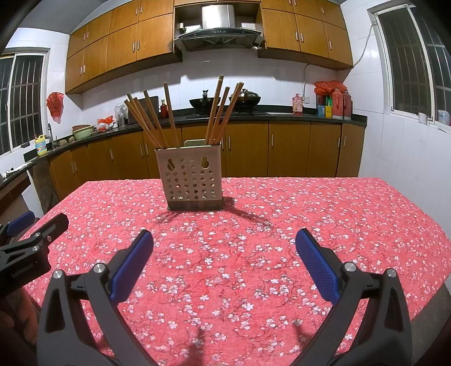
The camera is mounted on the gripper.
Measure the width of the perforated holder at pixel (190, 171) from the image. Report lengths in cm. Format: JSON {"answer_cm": 12.8}
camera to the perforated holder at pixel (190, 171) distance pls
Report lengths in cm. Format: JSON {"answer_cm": 34.1}
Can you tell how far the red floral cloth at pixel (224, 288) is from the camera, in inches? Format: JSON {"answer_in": 7.8}
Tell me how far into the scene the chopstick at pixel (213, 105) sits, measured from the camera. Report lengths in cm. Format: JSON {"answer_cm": 28.0}
